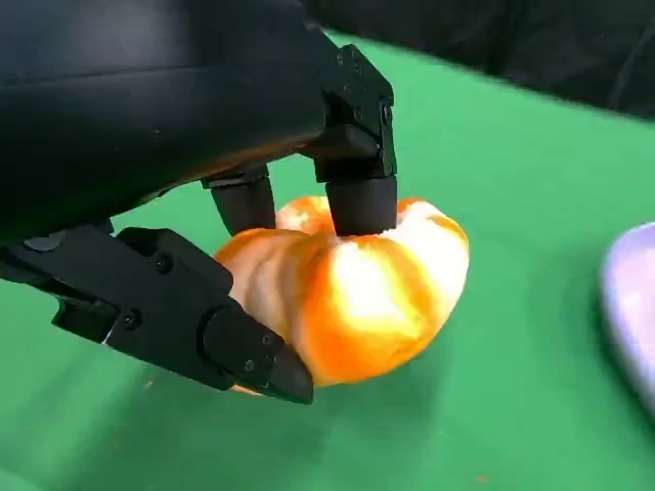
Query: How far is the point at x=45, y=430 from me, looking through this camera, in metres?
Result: 0.156 m
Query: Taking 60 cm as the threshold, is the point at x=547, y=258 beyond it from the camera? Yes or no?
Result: no
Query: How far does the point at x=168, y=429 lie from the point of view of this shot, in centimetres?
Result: 16.0 cm
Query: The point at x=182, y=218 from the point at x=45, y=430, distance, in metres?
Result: 0.132 m
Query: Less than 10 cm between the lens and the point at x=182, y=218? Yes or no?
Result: no
